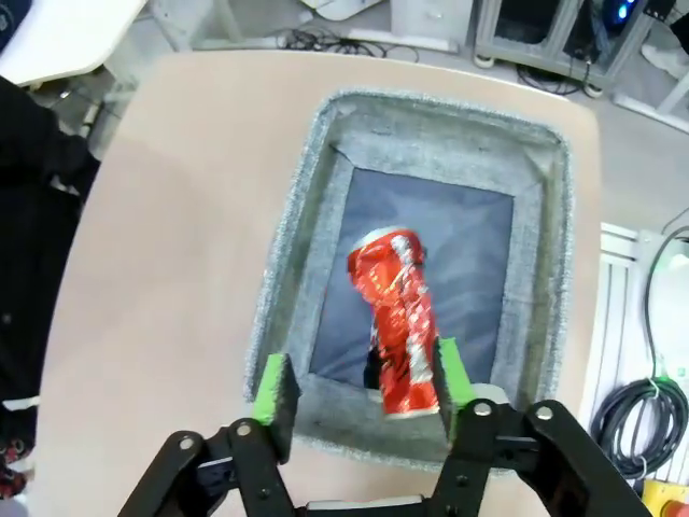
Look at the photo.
Q: Between the spot at (343, 483) and the spot at (151, 497), what's closest to the camera?
[a] the spot at (151, 497)
[b] the spot at (343, 483)
A: [a] the spot at (151, 497)
Q: Distance of the spot at (506, 199) from the lens?
[a] 54.7 cm
[b] 35.8 cm
[c] 15.3 cm
[d] 23.4 cm
A: [b] 35.8 cm
Q: From this vantage point, how far off is the spot at (255, 240)?
[a] 284.3 cm
[b] 38.1 cm
[c] 74.5 cm
[d] 145.5 cm
A: [b] 38.1 cm
Q: Depth order question: does the spot at (301, 259) come after the spot at (600, 66) going away from the camera?
[a] No
[b] Yes
A: [a] No
Q: How far does the spot at (17, 317) lie from the point of view of this shot?
[a] 40.1 cm
[b] 79.5 cm
A: [a] 40.1 cm
Q: Distance between the spot at (301, 259) and the spot at (255, 240) please
[a] 6.6 cm
[b] 3.7 cm
[c] 1.2 cm
[d] 2.1 cm
A: [a] 6.6 cm
